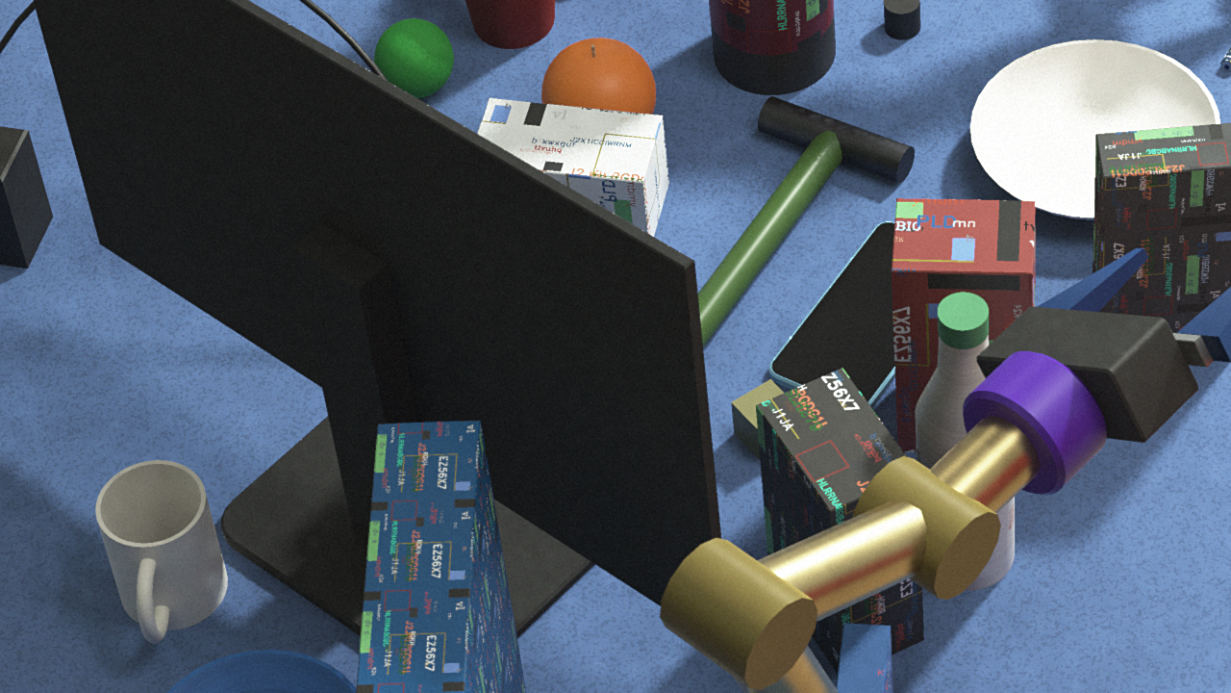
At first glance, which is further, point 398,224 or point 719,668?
point 719,668

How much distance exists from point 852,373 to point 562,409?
0.359 m

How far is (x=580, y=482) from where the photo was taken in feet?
7.183

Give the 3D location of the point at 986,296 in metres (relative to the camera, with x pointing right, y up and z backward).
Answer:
(0.229, 0.031, -2.292)

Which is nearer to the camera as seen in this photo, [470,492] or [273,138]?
[470,492]

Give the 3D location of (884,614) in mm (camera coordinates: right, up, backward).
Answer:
(164, -164, -2274)

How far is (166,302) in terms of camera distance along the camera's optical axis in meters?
2.555

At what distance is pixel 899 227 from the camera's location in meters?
2.306

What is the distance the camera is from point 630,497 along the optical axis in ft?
7.076

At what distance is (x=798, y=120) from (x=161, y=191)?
19.14 inches

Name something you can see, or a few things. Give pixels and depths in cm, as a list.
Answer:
- monitor [395, 295]: 220.1 cm
- bowl [1066, 111]: 259.9 cm

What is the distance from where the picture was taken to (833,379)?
7.355 feet

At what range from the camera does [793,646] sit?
72.34 inches

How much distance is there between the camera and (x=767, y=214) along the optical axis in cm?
252.9

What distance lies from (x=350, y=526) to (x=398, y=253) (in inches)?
11.56

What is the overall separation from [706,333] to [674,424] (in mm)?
413

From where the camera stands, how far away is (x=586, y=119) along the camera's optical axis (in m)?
2.542

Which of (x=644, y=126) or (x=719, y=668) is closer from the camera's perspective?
(x=719, y=668)
